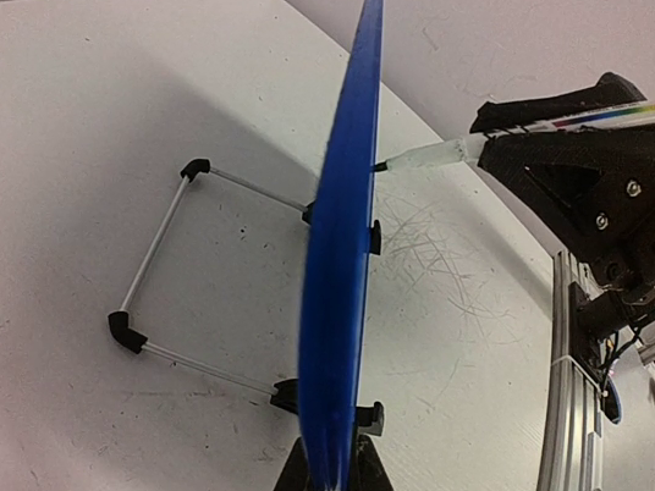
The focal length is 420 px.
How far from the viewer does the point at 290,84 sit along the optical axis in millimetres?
484

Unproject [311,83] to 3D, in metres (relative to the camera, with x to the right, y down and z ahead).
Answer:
(-0.022, -0.213, 0.519)

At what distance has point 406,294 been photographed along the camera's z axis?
36.7 cm

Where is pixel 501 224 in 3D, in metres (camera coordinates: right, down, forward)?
(0.274, -0.033, 0.616)

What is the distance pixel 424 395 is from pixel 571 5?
633 mm

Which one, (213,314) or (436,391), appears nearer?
(213,314)

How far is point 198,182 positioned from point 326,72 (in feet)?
1.166

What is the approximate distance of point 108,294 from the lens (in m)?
0.213

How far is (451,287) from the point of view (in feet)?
1.364

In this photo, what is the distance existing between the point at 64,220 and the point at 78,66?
173 millimetres

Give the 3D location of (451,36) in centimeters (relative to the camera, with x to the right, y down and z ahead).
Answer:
(21.2, -36.0, 63.1)

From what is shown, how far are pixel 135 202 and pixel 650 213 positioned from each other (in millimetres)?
293

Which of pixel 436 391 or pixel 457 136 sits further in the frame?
pixel 457 136

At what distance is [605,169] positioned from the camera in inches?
5.11

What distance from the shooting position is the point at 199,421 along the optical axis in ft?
0.661

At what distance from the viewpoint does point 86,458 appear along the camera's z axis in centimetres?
15.6

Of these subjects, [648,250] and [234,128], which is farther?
[234,128]

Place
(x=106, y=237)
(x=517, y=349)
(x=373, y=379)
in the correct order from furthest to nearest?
(x=517, y=349) → (x=373, y=379) → (x=106, y=237)

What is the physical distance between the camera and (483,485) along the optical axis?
0.909ft

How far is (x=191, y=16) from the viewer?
1.504 ft

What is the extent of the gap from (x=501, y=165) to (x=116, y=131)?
274 mm

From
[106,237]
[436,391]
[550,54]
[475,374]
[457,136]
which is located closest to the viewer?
[106,237]

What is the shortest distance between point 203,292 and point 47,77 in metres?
0.228
